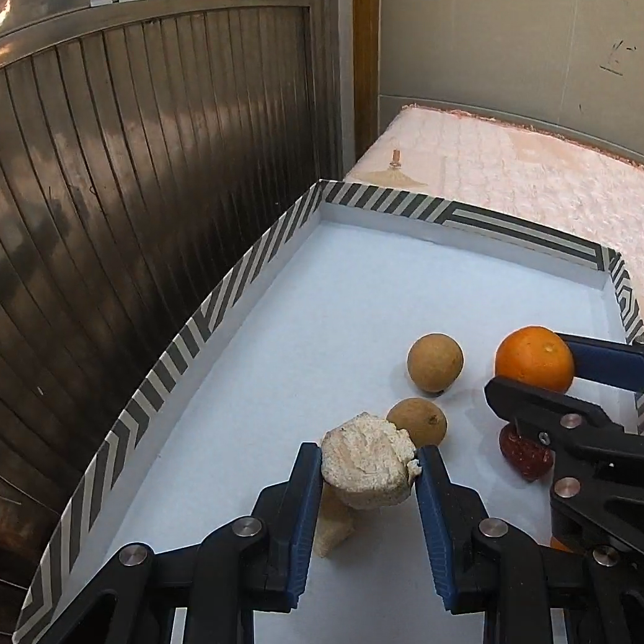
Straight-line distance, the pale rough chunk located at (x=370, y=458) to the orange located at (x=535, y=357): 0.10 m.
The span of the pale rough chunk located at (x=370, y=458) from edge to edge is 0.03 m.
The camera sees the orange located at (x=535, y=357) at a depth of 0.16 m.
